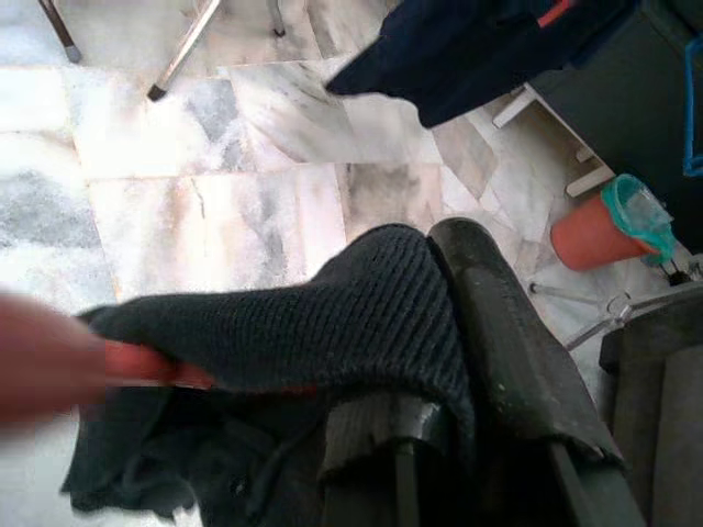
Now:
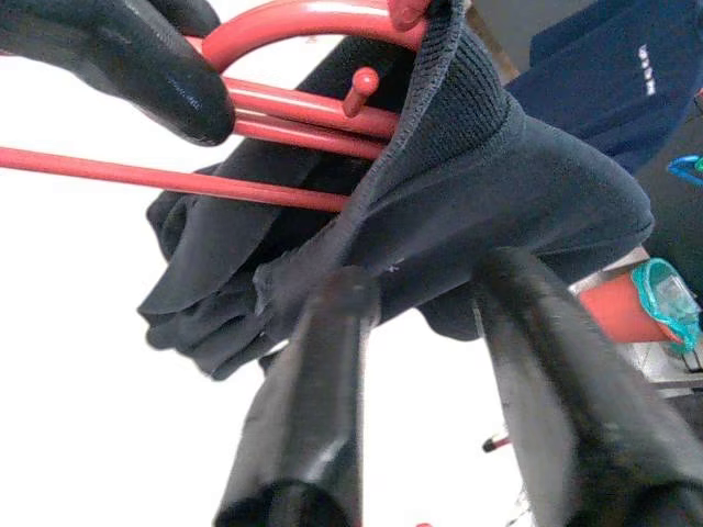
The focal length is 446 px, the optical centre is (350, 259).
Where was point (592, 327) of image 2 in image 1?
on the gripper
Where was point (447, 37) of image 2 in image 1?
moved
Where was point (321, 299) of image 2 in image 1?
on the gripper
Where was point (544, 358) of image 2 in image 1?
on the gripper
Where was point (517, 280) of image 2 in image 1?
on the gripper
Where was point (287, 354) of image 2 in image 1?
on the gripper
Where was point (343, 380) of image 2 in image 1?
on the gripper
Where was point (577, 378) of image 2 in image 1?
on the gripper
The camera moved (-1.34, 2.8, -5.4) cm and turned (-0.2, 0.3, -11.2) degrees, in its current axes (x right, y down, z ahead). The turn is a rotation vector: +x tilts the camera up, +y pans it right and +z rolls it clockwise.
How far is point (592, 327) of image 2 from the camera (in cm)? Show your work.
In image 1: it moves with the camera, so can't triangulate
Depth ≈ 6.6 cm
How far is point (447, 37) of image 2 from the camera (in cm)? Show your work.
In image 1: it moved, so can't triangulate
Depth ≈ 9.1 cm
